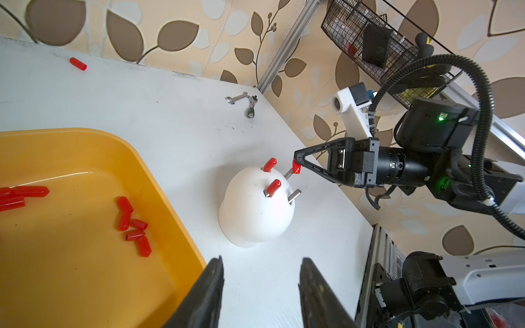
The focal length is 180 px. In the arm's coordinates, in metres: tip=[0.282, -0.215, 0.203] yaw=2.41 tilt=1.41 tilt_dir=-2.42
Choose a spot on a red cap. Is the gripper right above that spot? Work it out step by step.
Red cap: pixel (272, 162)
Going straight down, the gripper lands: below the picture
Error right in the picture: about 0.053 m
Error up in the picture: about 0.174 m
Picture right, in the arm's axes = (cos(yaw), sin(yaw)) = (cos(2.41), sin(2.41)) = (-0.744, 0.668)
Picture up, in the arm's axes = (-sin(yaw), cos(yaw)) = (-0.668, -0.744)
Move = error right * picture right + error up * picture up = 0.053 * (-0.744, 0.668) + 0.174 * (-0.668, -0.744) = (-0.156, -0.094) m
Goal = tip + move = (0.282, -0.215) + (-0.156, -0.094) = (0.126, -0.309) m
Length of the move = sqrt((-0.156)^2 + (-0.094)^2) = 0.182 m
Lined up (within 0.02 m)? 0.182 >= 0.02, so no
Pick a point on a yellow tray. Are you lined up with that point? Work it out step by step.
Yellow tray: pixel (77, 278)
Going straight down, the gripper lands: below the picture
Error right in the picture: about -0.100 m
Error up in the picture: about 0.035 m
Picture right, in the arm's axes = (cos(yaw), sin(yaw)) = (cos(2.41), sin(2.41)) = (-0.744, 0.668)
Picture up, in the arm's axes = (-sin(yaw), cos(yaw)) = (-0.668, -0.744)
Move = error right * picture right + error up * picture up = -0.100 * (-0.744, 0.668) + 0.035 * (-0.668, -0.744) = (0.051, -0.093) m
Goal = tip + move = (0.282, -0.215) + (0.051, -0.093) = (0.333, -0.308) m
Length of the move = sqrt(0.051^2 + (-0.093)^2) = 0.106 m
Lined up (within 0.02 m)? 0.106 >= 0.02, so no
